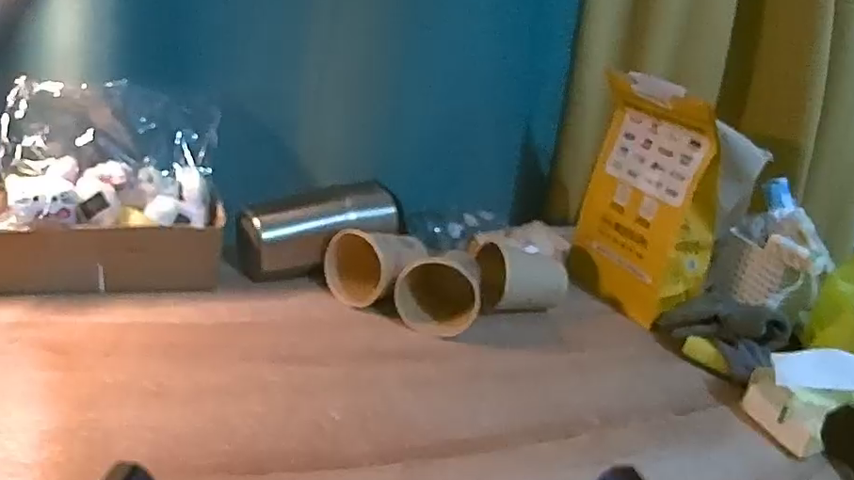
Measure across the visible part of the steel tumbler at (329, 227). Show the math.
Real size ≈ 17.1 cm
Opposite edges: (236, 250), (400, 211)
Apparent size = √((400 - 236)² + (250 - 211)²) = 169 px
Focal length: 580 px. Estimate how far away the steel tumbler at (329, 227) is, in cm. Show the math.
Distance = focal length · real size / apparent size = 580 · 17.1 / 169 = 58.7 cm
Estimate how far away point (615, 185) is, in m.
0.605
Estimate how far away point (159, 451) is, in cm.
33.3
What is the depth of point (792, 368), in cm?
41.9
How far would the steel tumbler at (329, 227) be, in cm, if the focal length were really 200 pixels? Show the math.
Distance = focal length · real size / apparent size = 200 · 17.1 / 169 = 20.2 cm
